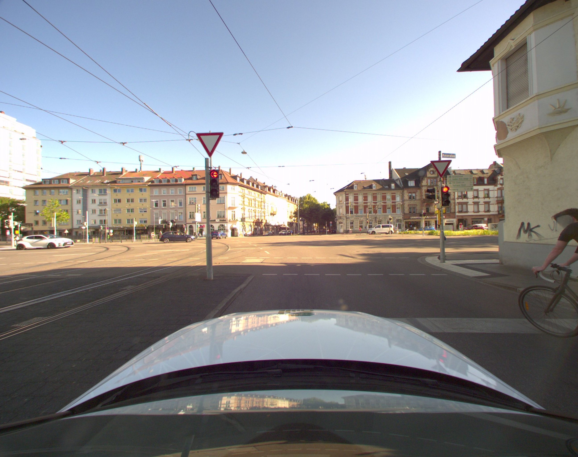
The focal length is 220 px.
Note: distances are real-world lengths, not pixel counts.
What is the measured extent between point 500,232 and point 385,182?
57363mm

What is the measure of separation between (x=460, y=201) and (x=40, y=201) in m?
113

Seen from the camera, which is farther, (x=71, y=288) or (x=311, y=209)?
(x=311, y=209)

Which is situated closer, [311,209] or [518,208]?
[518,208]

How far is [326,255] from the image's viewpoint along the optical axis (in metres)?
11.7

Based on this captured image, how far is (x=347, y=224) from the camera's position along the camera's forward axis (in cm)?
5746

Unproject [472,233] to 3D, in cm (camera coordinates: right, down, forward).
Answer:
(2333, 85, 2808)

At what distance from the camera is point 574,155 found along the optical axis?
5.61 metres

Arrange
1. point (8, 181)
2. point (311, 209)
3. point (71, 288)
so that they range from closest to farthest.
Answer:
point (71, 288) < point (311, 209) < point (8, 181)

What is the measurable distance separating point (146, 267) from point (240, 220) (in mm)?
53166

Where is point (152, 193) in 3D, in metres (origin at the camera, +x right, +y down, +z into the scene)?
(-38.00, -9.06, 58.44)

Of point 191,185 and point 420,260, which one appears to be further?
point 191,185

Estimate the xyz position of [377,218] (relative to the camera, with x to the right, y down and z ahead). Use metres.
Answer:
(22.35, -2.23, 57.32)

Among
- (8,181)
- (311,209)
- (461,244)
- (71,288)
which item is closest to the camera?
(71,288)

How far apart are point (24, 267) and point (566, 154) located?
65.2 feet

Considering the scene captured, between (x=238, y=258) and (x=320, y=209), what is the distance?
61.0 m

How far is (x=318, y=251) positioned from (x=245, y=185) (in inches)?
2085

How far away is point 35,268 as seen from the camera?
904 cm

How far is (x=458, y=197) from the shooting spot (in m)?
57.0

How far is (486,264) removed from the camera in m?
7.78

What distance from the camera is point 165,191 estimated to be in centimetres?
5834

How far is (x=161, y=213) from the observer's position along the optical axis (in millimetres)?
58371

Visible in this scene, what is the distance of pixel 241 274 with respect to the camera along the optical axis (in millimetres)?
6905
